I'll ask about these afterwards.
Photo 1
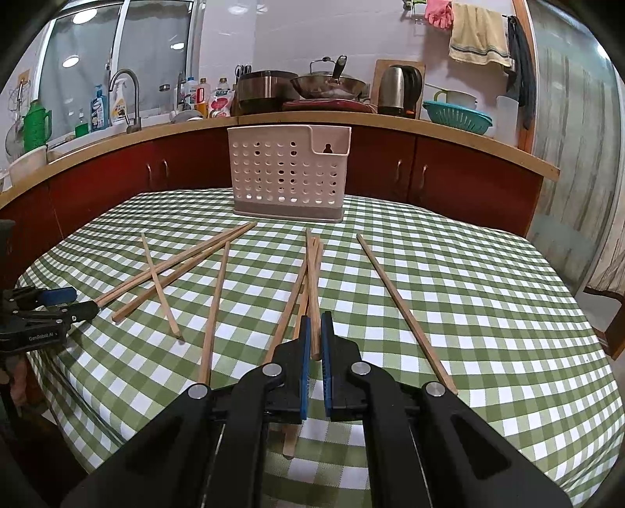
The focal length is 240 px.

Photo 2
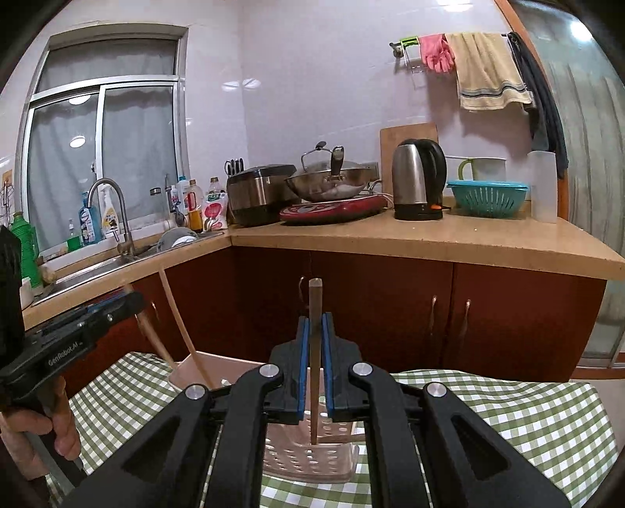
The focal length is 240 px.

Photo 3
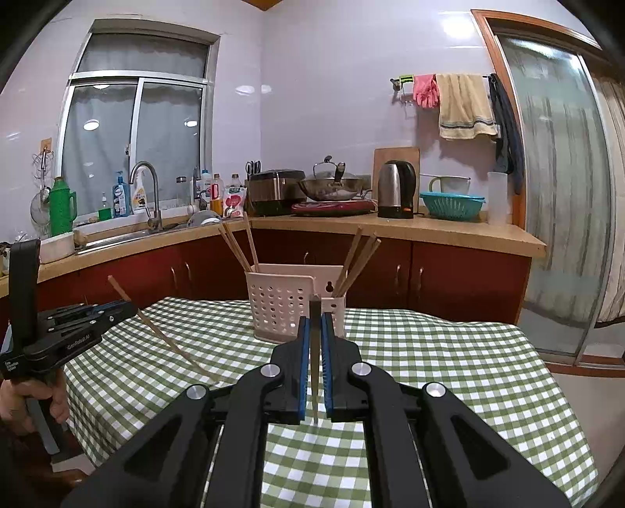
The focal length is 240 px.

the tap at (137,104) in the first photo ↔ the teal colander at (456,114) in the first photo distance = 1399 millimeters
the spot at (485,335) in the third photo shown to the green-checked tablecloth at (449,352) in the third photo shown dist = 116 millimeters
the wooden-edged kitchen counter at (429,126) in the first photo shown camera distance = 486 millimeters
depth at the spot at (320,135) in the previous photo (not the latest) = 1109 millimeters
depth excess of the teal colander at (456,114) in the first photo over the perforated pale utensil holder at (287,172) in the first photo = 296 millimeters
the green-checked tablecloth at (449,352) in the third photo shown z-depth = 382 millimeters
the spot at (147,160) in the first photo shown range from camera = 603 millimeters
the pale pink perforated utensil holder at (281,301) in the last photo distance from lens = 427 millimeters
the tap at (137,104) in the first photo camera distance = 729 millimeters
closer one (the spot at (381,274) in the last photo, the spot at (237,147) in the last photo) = the spot at (381,274) in the last photo
